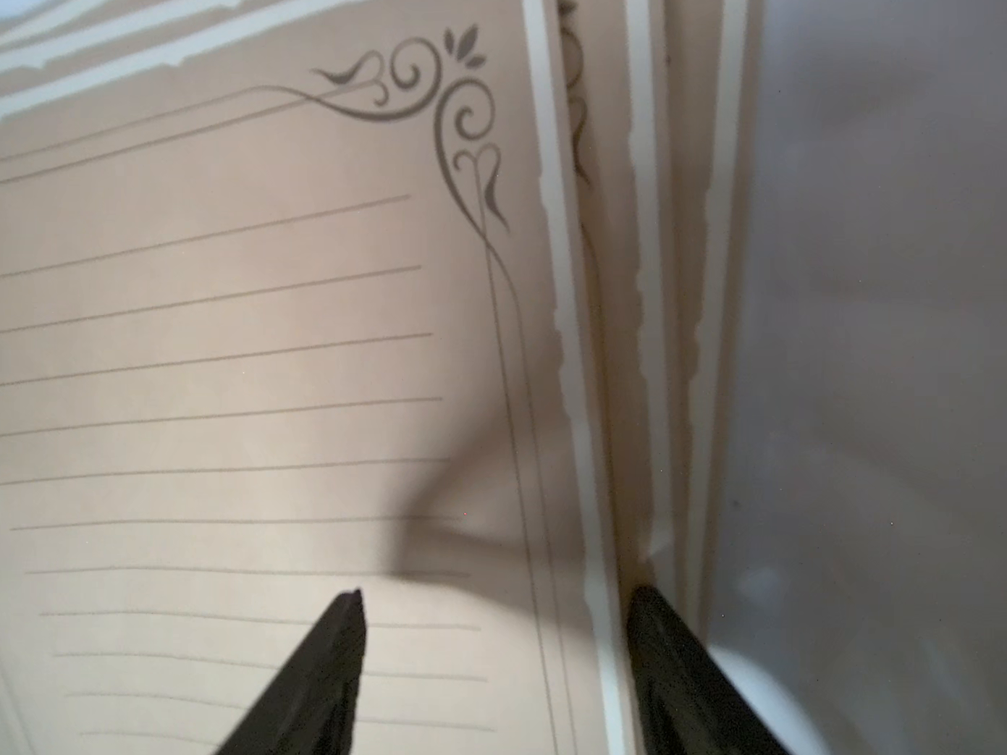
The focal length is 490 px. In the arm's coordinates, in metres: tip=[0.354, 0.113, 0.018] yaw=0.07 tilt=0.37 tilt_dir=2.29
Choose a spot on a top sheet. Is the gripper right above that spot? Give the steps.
Top sheet: pixel (230, 398)
Going straight down, the gripper lands at: (488, 609)
Offset right in the picture ≈ -0.057 m
Offset up in the picture ≈ 0.037 m
Picture right, in the arm's axes = (cos(yaw), sin(yaw)) = (cos(0.07), sin(0.07)) = (0.998, 0.070)
Picture up, in the arm's axes = (-sin(yaw), cos(yaw)) = (-0.070, 0.998)
Move = offset right × picture right + offset up × picture up = -0.057 × (0.998, 0.070) + 0.037 × (-0.070, 0.998) = (-0.059, 0.033) m
Goal = tip + move = (0.354, 0.113) + (-0.059, 0.033) = (0.295, 0.146) m
Length of the move = √((-0.059)² + 0.033²) = 0.068 m
Lined up (within 0.02 m)? 0.068 ≥ 0.02, so no
